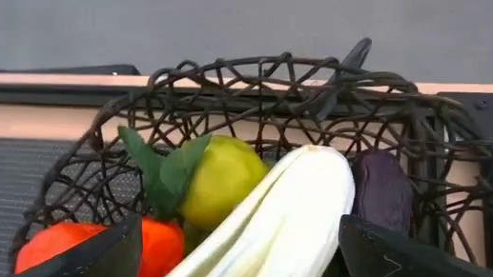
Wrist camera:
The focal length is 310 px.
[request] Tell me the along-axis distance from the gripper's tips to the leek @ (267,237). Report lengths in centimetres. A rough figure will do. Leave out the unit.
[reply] 3
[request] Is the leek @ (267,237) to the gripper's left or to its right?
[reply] right
